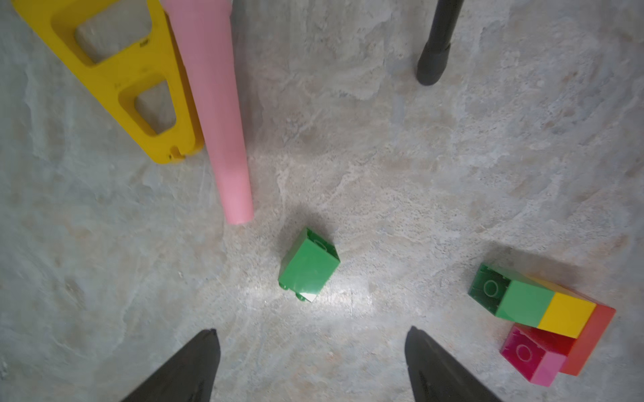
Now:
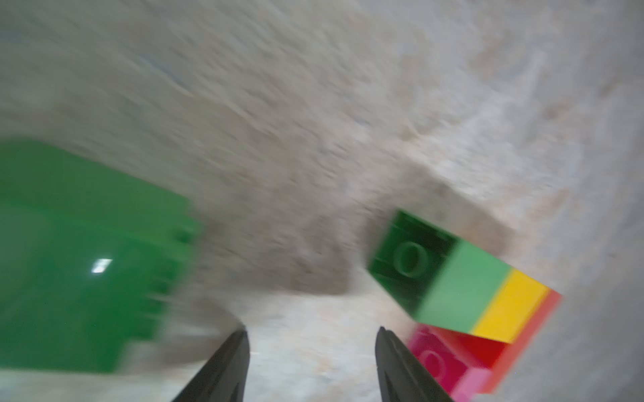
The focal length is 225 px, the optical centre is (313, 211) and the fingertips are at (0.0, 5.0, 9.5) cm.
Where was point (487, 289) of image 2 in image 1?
[540, 303]
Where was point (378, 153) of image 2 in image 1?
[465, 240]
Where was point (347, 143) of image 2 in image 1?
[450, 239]
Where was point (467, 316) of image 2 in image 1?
[531, 316]
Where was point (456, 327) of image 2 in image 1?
[528, 324]
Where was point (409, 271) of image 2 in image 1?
[492, 294]
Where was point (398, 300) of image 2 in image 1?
[486, 307]
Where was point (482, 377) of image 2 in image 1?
[562, 361]
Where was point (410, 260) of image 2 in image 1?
[492, 289]
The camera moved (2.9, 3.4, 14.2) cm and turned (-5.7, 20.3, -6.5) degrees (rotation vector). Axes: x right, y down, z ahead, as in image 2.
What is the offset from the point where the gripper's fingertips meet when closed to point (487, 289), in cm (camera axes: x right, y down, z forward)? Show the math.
Match in image 1: (540, 303)
Lens distortion: small
Corrected for the turn = (540, 303) rotated by (5.7, -20.3, 6.5) degrees = (406, 276)
Parallax in x = 406 - 487 = -81 px
Pixels from centre = 406 - 313 = 93 px
Depth = (focal length * move right - pixels from centre * move ahead) / parallax = (225 * 2.9 - 93 * 14.2) / (-81) = (652.5 - 1320.6) / (-81) = -668.1 / (-81) = 8.2 cm
Right of the camera: about 6.4 cm
Down from the camera: about 2.7 cm
Offset = (right, down, depth) - fingertips = (6.4, 2.7, 8.2) - (0.0, 5.0, 9.5) = (6.4, -2.3, -1.3) cm
Between the fingers? no
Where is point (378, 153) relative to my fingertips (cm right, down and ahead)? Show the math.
Match in image 1: (465, 240)
Lens distortion: small, but non-square pixels can throw off triangulation
Estimated depth: about 8.6 cm
Right of the camera = (x - centre x) * depth / focal length = (378 - 313) * 8.6 / 225 = 2.5 cm
Down from the camera = (y - centre y) * depth / focal length = (153 - 211) * 8.6 / 225 = -2.2 cm
Offset = (right, down, depth) - fingertips = (2.5, -2.2, 8.6) - (0.0, 5.0, 9.5) = (2.5, -7.2, -0.9) cm
Between the fingers? no
